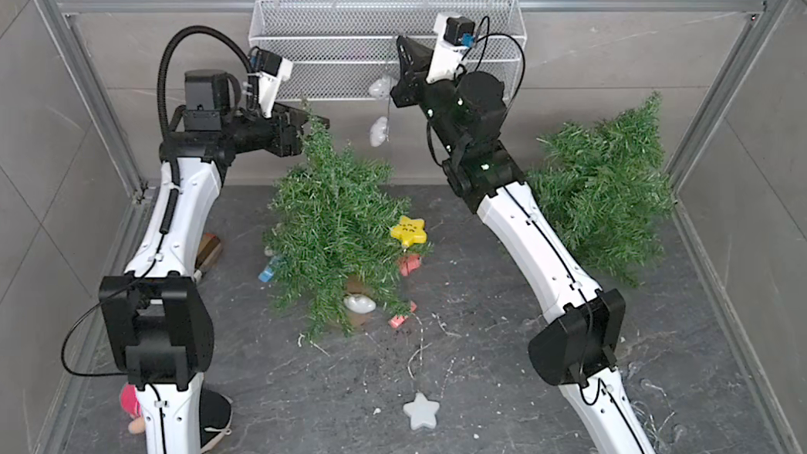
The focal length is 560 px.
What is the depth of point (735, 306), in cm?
109.3
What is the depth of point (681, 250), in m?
1.137
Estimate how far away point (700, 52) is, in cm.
103.6
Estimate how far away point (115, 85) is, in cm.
108.7
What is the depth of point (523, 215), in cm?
71.0
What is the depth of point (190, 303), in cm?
57.4
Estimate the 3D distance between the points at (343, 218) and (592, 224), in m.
0.375
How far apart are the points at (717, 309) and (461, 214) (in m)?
0.522
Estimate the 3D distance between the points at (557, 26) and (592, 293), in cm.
54.6
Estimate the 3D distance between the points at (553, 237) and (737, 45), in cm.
63.2
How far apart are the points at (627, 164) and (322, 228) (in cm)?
44.5
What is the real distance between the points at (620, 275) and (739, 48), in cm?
46.1
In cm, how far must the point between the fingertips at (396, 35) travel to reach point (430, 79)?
10.7
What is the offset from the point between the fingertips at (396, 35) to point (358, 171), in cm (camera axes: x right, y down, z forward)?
-5.5, 20.3, -2.1
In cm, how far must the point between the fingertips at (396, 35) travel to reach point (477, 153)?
23.4
